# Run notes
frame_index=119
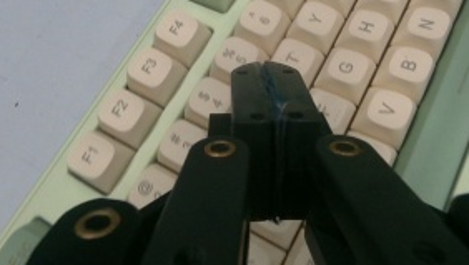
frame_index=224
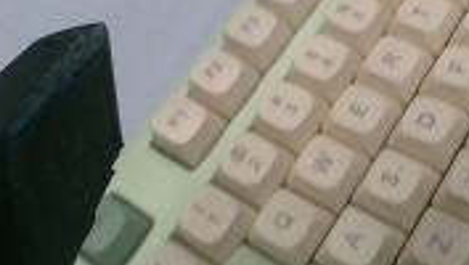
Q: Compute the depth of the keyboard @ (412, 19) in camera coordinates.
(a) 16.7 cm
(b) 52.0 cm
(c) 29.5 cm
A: a
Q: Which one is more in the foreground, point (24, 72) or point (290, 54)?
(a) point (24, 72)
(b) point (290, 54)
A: a
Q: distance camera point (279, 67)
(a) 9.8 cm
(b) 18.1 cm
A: b
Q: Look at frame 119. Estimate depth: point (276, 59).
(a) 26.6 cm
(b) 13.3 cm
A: b
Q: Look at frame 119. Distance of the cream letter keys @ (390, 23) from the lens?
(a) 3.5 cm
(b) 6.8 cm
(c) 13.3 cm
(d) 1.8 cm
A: c
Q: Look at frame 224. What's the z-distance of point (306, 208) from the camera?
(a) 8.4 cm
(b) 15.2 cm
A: b
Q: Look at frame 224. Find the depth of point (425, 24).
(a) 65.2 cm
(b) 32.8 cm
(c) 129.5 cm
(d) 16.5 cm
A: d
